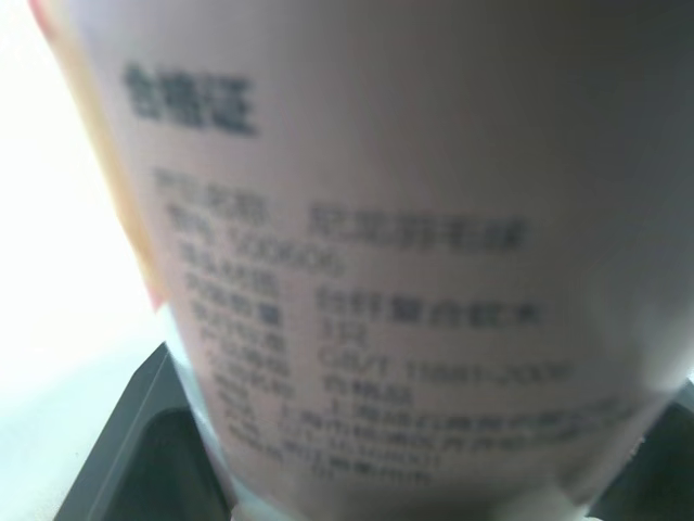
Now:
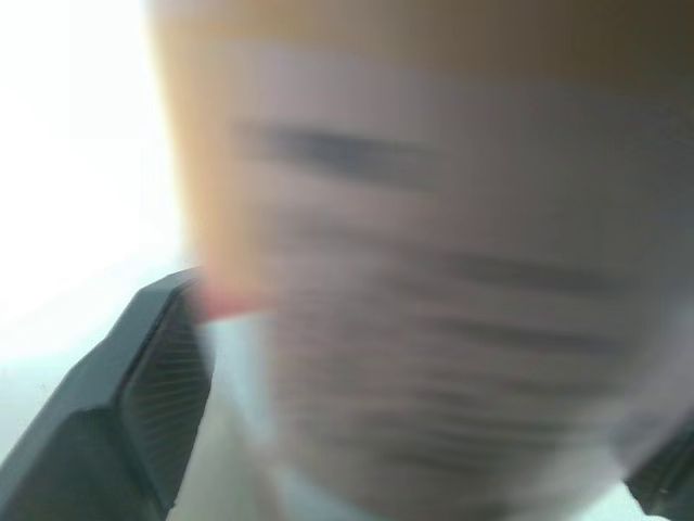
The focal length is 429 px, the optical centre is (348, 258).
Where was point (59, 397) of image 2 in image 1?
on the gripper
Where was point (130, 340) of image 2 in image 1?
on the gripper
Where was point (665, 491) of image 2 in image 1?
on the gripper
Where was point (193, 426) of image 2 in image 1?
on the gripper
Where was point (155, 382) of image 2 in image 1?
on the gripper
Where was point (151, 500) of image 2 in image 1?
on the gripper
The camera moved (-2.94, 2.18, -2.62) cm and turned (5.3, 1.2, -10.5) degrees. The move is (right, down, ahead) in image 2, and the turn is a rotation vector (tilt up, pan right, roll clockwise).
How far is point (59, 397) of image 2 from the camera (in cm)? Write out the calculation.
Match in image 1: it moves with the camera, so can't triangulate
Depth ≈ 5.5 cm
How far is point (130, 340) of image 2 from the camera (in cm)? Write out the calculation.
Match in image 1: it moves with the camera, so can't triangulate
Depth ≈ 6.1 cm
